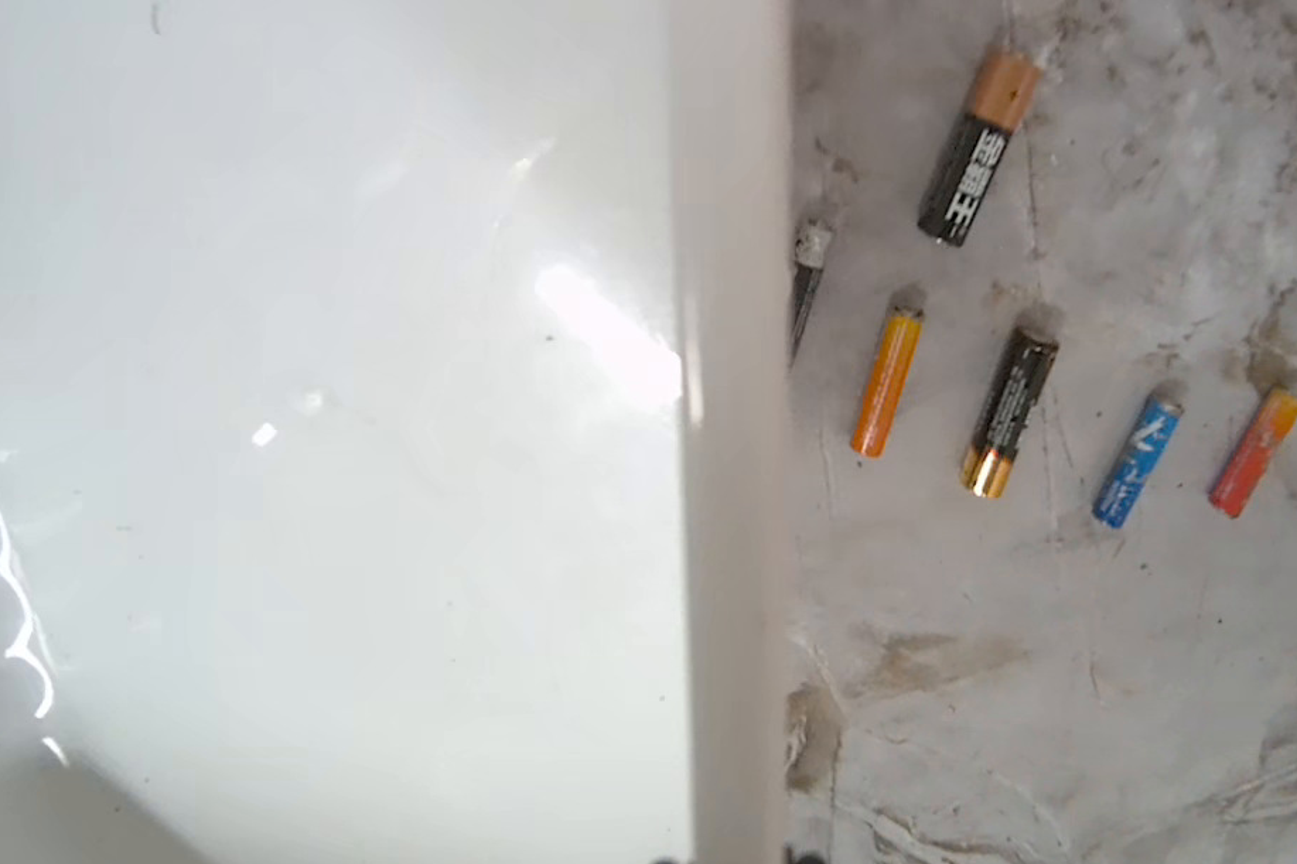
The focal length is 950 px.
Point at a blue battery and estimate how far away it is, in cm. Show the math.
Location: (1161, 412)
Endpoints: (1104, 525), (1169, 399)
Apparent span = sqrt((1169 - 1104)^2 + (525 - 399)^2) = 142 px
Real span: about 4.3 cm
Depth = focal length * real span / apparent span = 950 * 4.3 / 142 = 28.8 cm
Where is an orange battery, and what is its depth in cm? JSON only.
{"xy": [1284, 405], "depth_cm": 30.4}
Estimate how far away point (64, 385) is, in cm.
14.7
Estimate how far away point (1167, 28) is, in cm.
26.1
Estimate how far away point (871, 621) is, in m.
0.320
